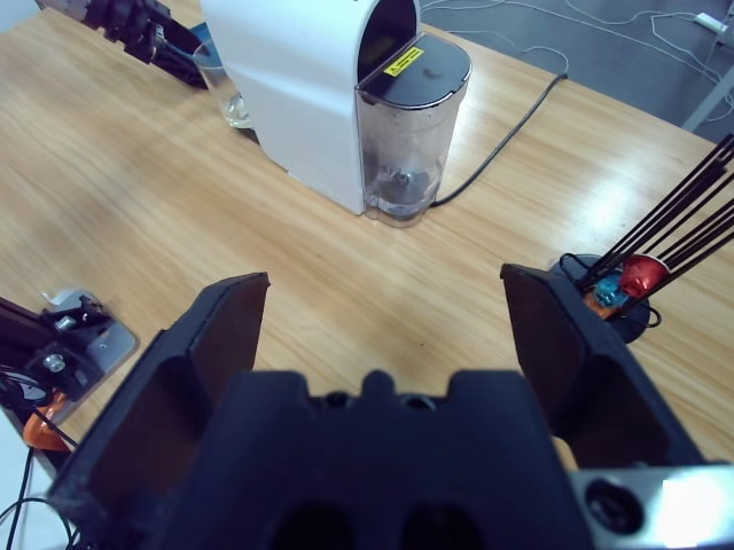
Operator: How far back from the lens is the spot at (56, 134)? No need to be exact.
Robot: approximately 508 millimetres
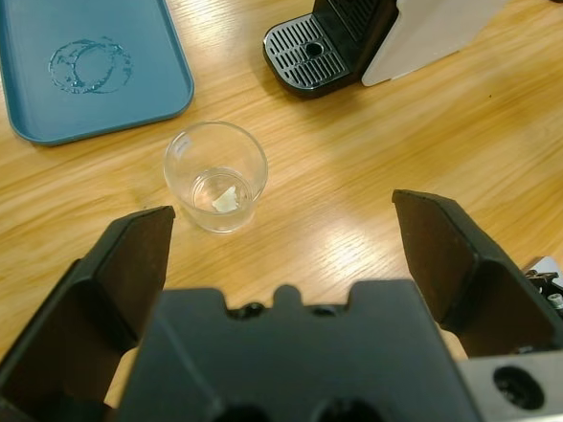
Operator: How far back from the lens is the spot at (430, 107)? No need to be exact.
Robot: approximately 356 millimetres
